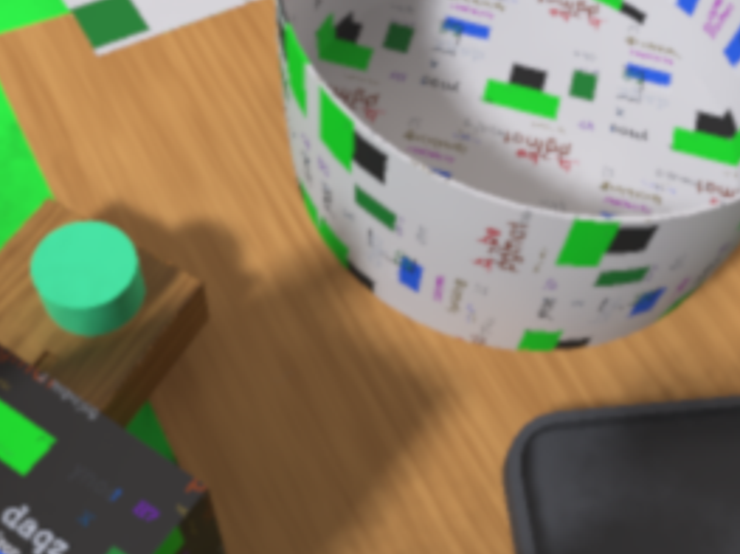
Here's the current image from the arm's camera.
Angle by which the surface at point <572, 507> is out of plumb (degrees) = 90
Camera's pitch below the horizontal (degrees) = 60
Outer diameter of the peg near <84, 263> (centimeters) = 2.9
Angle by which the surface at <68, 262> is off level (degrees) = 0
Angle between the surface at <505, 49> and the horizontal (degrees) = 0
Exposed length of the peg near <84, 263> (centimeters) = 1.8
